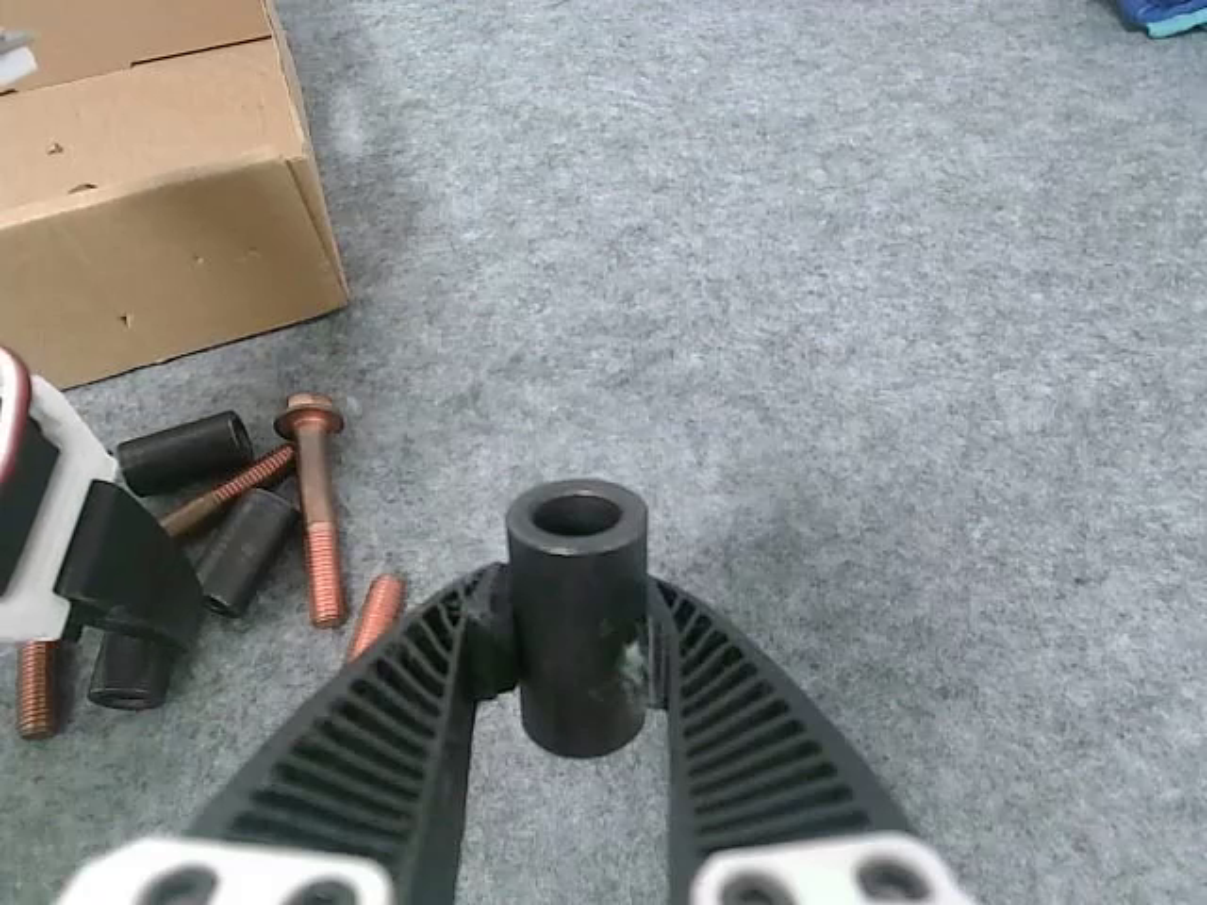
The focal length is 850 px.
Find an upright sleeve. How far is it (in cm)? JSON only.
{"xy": [578, 585], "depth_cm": 11.3}
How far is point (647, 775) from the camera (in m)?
0.222
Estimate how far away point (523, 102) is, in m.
0.372
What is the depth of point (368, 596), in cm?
24.2
